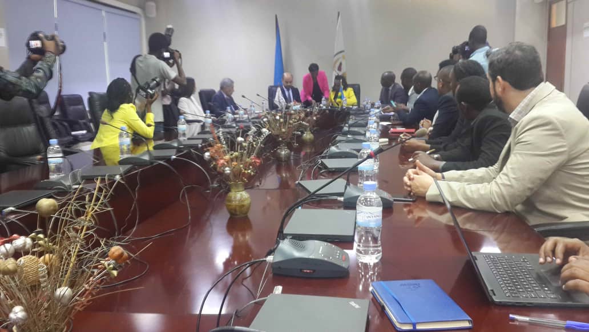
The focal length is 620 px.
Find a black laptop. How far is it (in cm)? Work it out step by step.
Pixel: (321, 224)
Edge pixels: (286, 225), (355, 224)
Apparent size = sqrt((355 - 286)**2 + (225 - 224)**2) = 69 px
Real size ~ 22.6 cm
Distance = focal length * real size / apparent size = 620 * 22.6 / 69 = 203.1 cm
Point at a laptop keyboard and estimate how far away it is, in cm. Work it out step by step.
Pixel: (517, 278)
Edge pixels: (483, 255), (555, 299)
Apparent size = sqrt((555 - 483)**2 + (299 - 255)**2) = 84 px
Real size ~ 22.8 cm
Distance = focal length * real size / apparent size = 620 * 22.8 / 84 = 168.3 cm
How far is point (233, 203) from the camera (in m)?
2.28
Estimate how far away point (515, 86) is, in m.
2.44
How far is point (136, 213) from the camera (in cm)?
238.0
